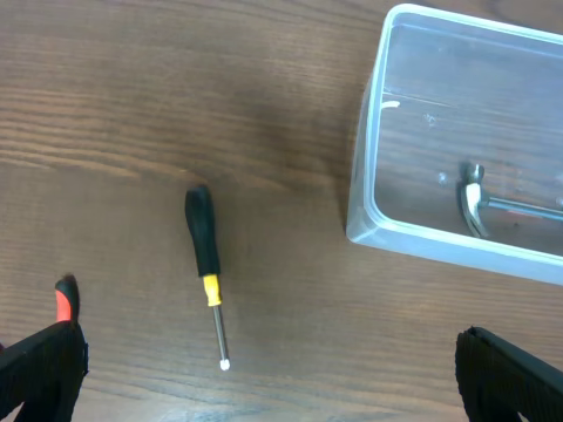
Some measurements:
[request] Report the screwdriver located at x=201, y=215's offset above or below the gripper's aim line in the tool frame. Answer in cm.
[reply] Shift 7.2 cm down.
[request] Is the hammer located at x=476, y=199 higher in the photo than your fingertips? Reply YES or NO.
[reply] YES.
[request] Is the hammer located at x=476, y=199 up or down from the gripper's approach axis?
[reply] Move down.
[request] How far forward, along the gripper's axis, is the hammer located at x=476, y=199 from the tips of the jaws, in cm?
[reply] Around 24.6 cm forward.
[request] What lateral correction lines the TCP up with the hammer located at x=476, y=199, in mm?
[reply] From here, 188 mm right.
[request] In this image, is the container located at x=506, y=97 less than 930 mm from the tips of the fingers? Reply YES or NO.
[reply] YES
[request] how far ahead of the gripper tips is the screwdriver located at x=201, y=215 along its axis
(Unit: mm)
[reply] Still 217 mm.
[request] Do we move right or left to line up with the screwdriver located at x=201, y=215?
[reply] Pretty sure it's left.
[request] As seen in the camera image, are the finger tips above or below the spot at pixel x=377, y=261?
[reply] In the camera image, the finger tips are below the spot at pixel x=377, y=261.
